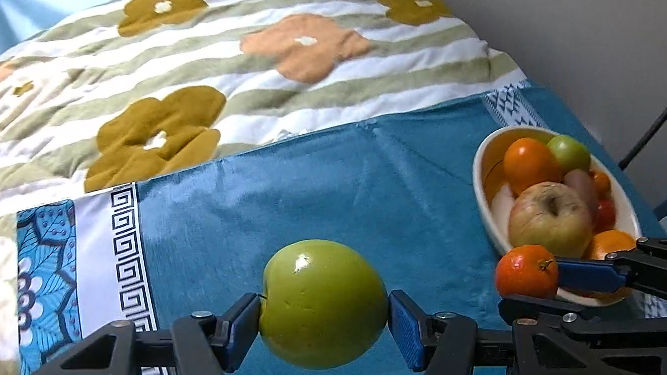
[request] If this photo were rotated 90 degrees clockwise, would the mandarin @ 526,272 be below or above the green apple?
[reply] below
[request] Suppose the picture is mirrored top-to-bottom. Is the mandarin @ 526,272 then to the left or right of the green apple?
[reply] right
